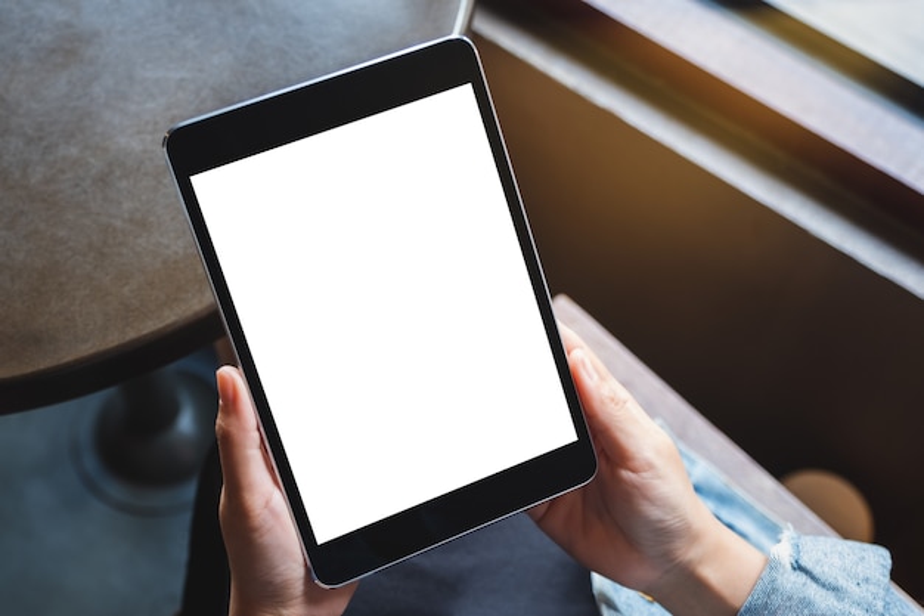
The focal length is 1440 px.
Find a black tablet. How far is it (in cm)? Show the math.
Pixel: (385, 305)
Endpoints: (323, 79), (447, 539)
Span in pixels = sqrt((447 - 323)**2 + (539 - 79)**2) = 476 px
Real span ~ 20.0 cm
Distance = focal length * real span / span in pixels = 1440 * 20.0 / 476 = 60.5 cm
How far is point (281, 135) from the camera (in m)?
0.578
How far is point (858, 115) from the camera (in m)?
0.772
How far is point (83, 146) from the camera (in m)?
0.668
